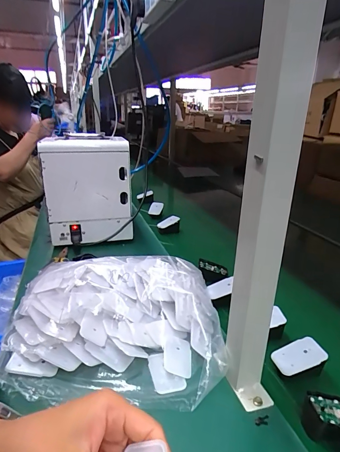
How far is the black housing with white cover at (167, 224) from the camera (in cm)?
93.8
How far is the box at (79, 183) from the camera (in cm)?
81.3
